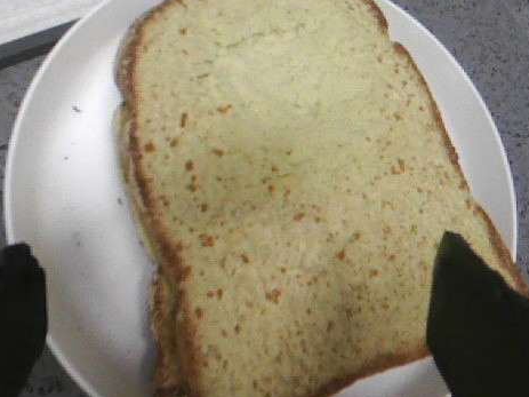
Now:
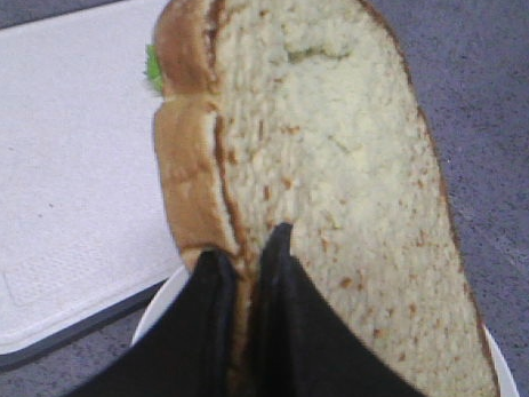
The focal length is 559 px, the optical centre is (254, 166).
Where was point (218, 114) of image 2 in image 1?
moved
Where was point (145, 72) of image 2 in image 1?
out of view
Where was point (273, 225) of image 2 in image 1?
moved
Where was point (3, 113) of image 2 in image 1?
out of view
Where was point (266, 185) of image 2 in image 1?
moved
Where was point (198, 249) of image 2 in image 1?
moved
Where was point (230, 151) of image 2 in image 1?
moved
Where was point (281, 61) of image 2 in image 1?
moved
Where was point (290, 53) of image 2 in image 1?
moved
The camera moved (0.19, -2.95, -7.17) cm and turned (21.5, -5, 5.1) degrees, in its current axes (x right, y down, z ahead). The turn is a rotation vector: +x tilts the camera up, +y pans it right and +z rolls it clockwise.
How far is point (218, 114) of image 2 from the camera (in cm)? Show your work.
Match in image 1: it moved, so can't triangulate
Depth by eye ≈ 12.6 cm
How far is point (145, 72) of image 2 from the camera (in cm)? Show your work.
Match in image 1: out of view, so can't triangulate
Depth by eye ≈ 40.3 cm
